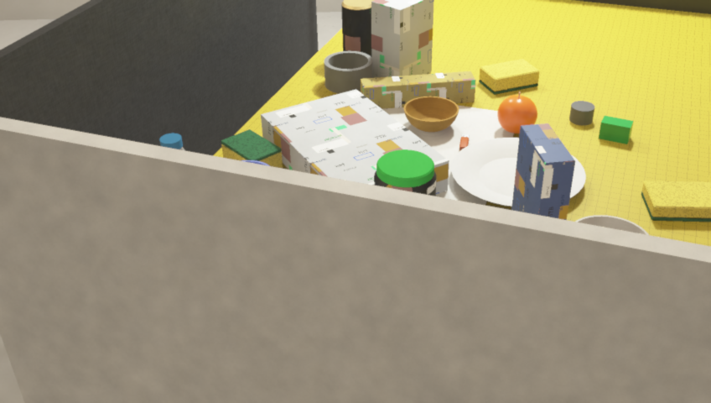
In this image, the can @ [356, 25] is behind the block @ [615, 129] by roughly 0.24 meters.
The segment joining the spot at [273, 135] and the can @ [356, 25] has a length of 0.38 meters.
The actual distance between the sponge @ [509, 76] and the block @ [615, 129] is close to 0.24 meters.
